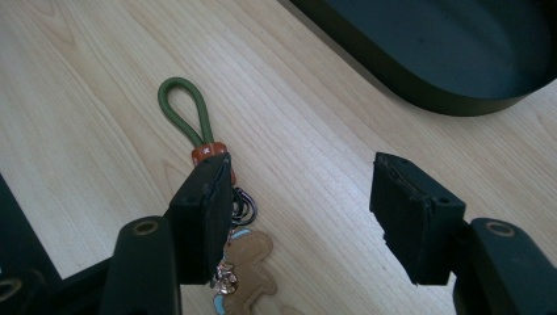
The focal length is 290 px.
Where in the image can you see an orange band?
(209,152)

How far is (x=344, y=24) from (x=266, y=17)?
71 millimetres

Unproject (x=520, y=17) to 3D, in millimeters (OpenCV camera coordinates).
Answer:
(197, -113, 230)

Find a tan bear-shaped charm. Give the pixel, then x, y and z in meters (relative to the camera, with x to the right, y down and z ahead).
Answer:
(252, 271), at (-0.016, 0.074, 0.185)

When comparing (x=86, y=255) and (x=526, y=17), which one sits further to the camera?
(x=526, y=17)

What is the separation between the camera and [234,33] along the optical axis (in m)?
0.239

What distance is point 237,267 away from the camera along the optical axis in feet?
0.610

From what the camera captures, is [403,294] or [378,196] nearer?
[378,196]

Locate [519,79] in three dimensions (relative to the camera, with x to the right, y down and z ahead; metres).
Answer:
(0.184, -0.059, 0.216)

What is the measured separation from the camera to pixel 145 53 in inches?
9.36

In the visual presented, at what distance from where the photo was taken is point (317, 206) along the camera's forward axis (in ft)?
0.651

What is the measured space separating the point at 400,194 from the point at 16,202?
260mm

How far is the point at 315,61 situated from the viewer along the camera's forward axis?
229 mm

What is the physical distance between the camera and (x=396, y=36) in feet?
0.759

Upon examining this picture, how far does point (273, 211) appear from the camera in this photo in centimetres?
19.9

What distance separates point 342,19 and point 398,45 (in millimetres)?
55

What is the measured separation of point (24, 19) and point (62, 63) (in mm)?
64

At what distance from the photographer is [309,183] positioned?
0.203 meters

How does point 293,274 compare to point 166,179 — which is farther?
point 166,179
